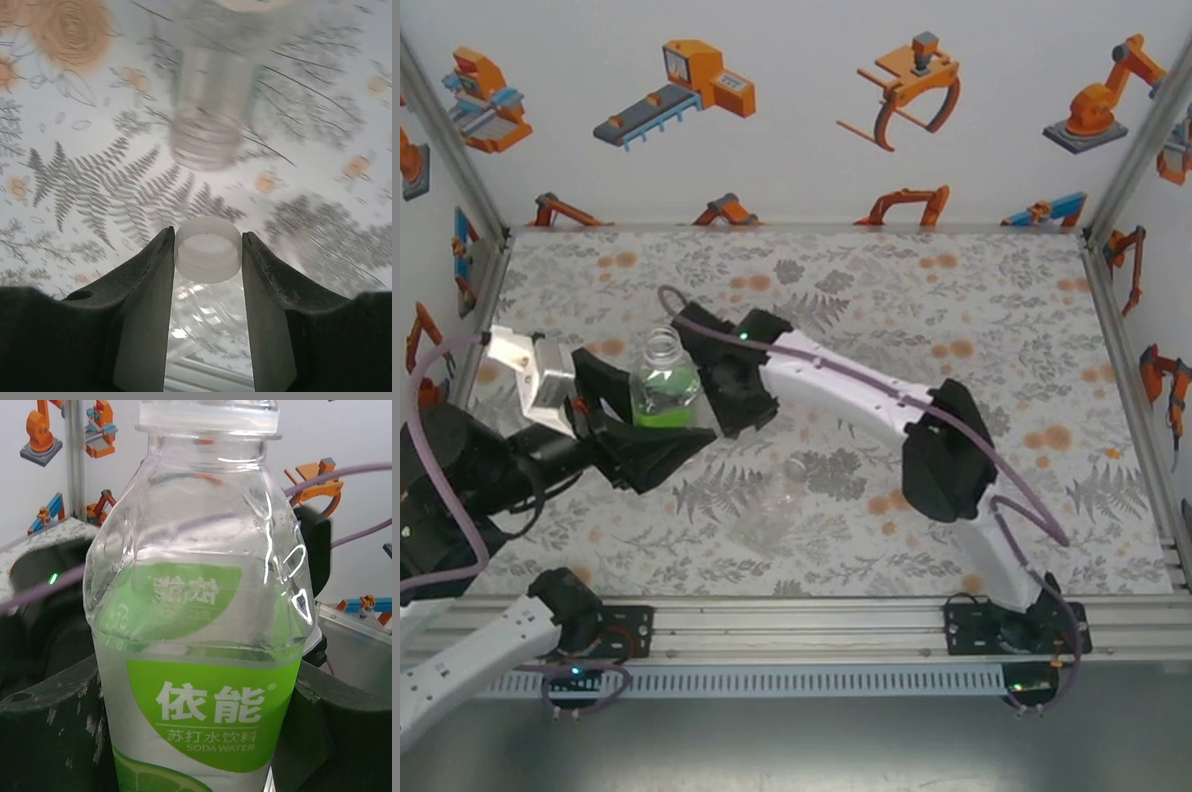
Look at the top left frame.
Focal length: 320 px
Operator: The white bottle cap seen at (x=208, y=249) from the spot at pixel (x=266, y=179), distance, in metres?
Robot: About 0.095 m apart.
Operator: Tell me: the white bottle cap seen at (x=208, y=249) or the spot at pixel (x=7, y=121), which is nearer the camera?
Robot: The white bottle cap seen at (x=208, y=249) is nearer.
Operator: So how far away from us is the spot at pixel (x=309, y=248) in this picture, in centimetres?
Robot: It's roughly 25.5 cm from the lens.
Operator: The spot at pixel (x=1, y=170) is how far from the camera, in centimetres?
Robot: 23.4 cm, roughly.
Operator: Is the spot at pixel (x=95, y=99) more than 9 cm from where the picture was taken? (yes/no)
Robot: yes
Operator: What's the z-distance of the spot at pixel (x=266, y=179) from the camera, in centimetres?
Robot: Roughly 22.4 cm.
